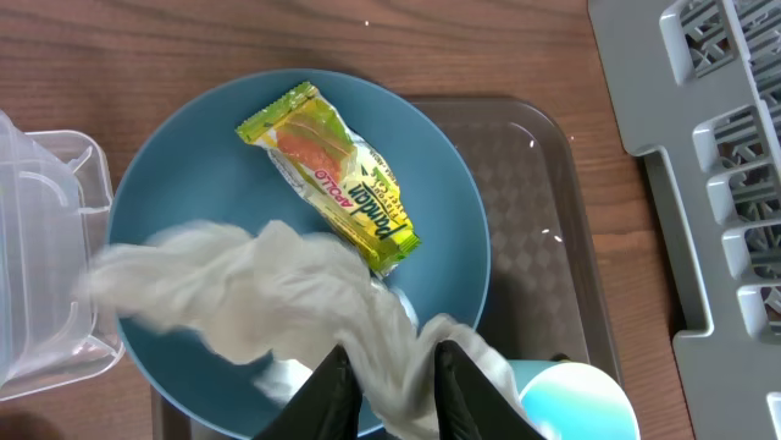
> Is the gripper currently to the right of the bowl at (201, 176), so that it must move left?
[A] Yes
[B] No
A
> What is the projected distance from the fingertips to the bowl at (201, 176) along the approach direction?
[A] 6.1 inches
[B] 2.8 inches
A
